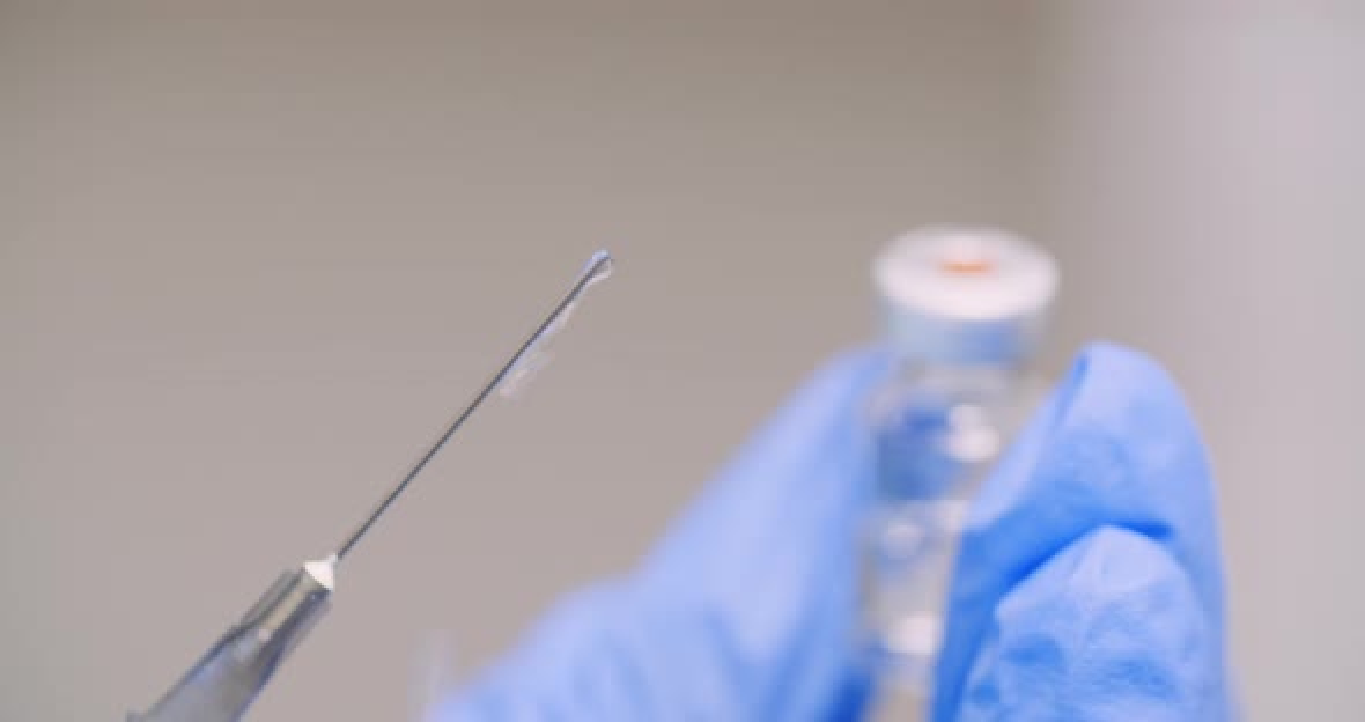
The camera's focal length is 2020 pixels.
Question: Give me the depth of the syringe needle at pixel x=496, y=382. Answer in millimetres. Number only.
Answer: 119

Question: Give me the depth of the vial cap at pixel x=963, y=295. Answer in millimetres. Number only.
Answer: 155

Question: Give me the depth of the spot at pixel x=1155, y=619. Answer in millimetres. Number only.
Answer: 122

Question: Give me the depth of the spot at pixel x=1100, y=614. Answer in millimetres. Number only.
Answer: 123

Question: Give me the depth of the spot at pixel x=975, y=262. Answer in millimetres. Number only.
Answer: 159

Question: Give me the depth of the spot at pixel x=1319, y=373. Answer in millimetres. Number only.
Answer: 142

